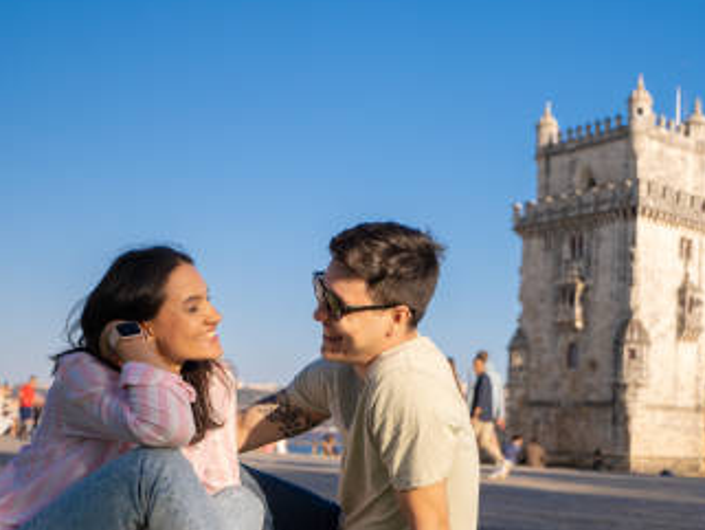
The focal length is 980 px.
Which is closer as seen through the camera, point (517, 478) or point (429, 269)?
point (429, 269)

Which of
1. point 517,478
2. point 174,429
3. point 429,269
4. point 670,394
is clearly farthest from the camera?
point 670,394

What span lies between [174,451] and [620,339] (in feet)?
115

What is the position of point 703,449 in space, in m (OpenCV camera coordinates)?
(13.89, 7.30, 37.21)

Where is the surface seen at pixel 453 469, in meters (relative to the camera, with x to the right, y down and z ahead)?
(0.35, 0.71, 3.36)

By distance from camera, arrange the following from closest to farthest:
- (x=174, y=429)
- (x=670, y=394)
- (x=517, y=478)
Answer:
(x=174, y=429)
(x=517, y=478)
(x=670, y=394)

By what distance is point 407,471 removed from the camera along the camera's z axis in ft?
10.3

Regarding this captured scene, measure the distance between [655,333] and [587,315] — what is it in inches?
110

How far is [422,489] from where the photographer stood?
10.2 ft

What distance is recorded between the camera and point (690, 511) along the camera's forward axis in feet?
39.2

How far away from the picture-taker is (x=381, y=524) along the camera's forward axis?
11.3 feet

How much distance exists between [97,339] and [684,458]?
36.6m

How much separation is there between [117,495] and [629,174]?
37.3 meters

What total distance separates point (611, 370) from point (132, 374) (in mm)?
35428

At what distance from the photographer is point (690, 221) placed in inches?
1505

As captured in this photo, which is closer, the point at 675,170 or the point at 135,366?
the point at 135,366

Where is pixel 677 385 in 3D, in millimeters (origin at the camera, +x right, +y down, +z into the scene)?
(12736, 4731, 37078)

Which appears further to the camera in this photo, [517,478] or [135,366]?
[517,478]

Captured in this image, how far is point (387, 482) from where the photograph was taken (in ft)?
11.2

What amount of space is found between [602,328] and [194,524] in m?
36.0

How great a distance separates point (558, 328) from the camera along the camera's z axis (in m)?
39.0

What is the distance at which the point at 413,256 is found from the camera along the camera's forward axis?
3486 millimetres

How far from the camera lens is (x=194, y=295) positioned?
3501mm
